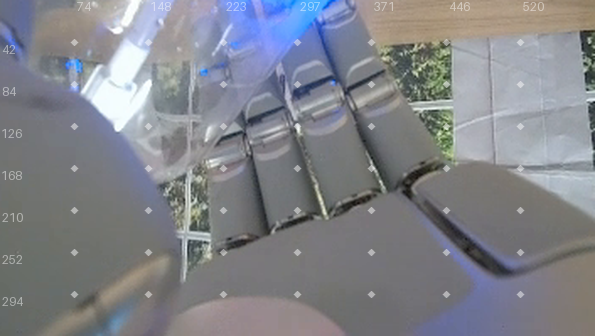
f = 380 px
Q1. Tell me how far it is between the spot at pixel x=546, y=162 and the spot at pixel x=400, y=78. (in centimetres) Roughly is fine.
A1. 21

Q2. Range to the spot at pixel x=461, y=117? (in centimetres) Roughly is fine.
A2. 53

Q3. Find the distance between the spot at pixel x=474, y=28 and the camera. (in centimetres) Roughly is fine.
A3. 50

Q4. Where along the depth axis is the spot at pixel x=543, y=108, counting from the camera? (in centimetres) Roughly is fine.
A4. 49

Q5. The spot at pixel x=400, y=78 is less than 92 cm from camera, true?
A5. Yes

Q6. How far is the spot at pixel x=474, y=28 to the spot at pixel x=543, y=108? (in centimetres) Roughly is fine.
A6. 13

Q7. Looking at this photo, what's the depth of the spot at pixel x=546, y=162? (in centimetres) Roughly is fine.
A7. 49

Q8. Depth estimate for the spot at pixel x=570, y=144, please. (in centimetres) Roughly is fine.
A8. 48

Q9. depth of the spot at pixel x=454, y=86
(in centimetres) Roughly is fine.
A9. 54

